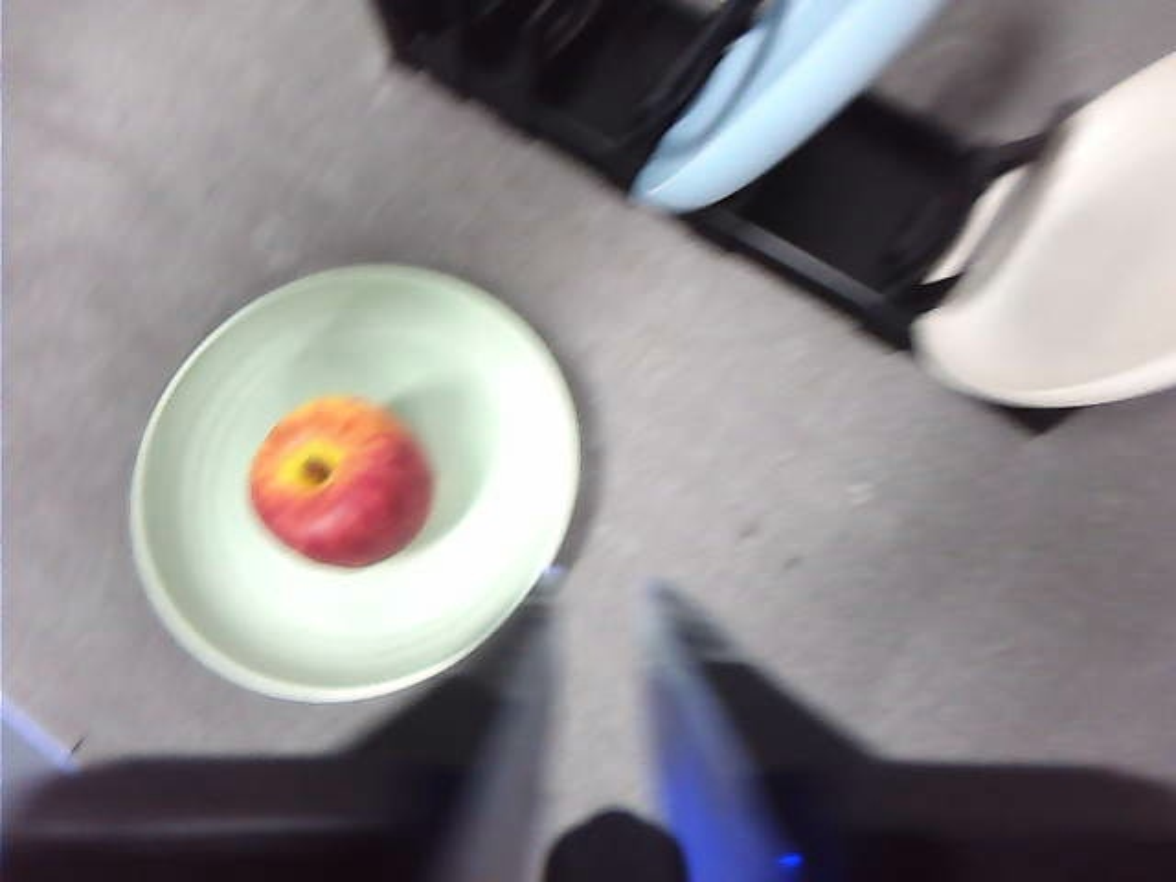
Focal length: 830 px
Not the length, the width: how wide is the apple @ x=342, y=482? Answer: 7.2 centimetres
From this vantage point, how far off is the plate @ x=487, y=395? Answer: 40.7 centimetres
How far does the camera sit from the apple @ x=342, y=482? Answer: 32.9 centimetres
